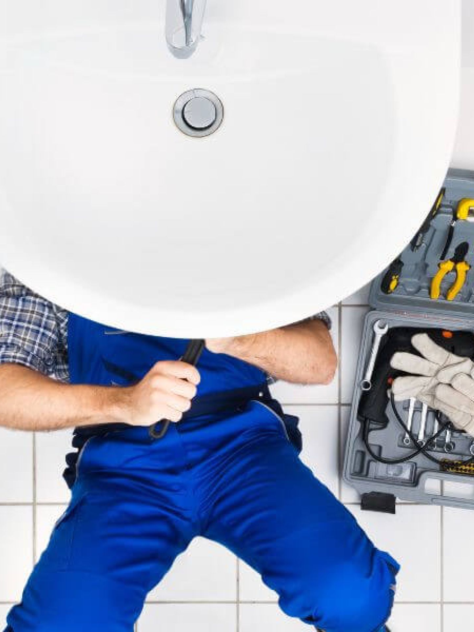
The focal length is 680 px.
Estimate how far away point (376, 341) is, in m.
1.408
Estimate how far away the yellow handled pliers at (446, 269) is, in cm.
130.3
